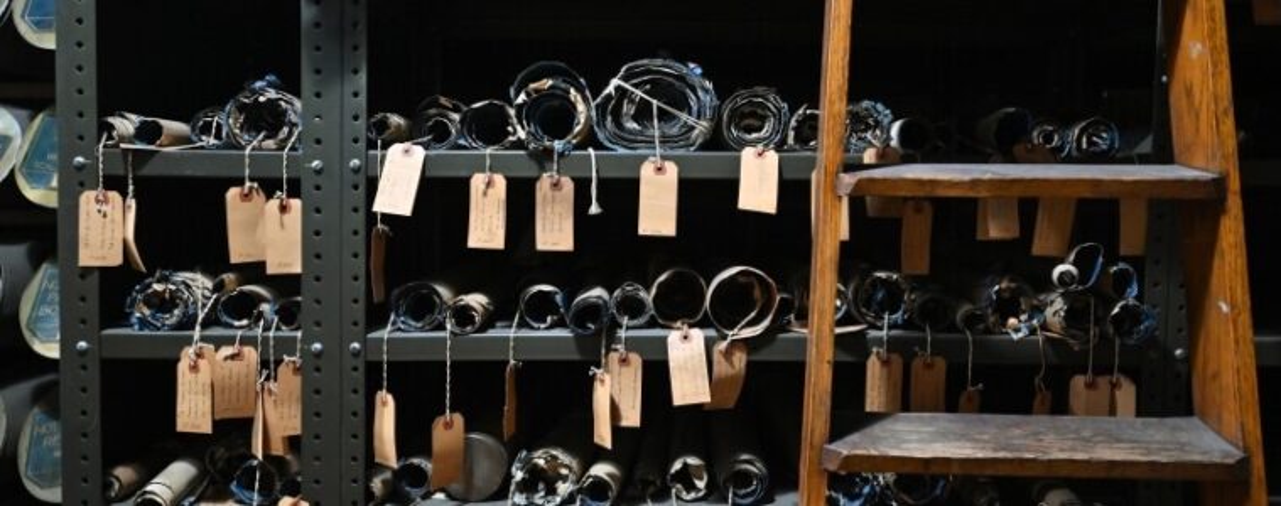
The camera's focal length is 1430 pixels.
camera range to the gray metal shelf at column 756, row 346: 74 inches
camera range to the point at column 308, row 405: 75 inches
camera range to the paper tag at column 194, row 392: 75 inches
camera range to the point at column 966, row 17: 89 inches
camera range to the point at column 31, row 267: 81 inches
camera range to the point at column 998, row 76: 93 inches
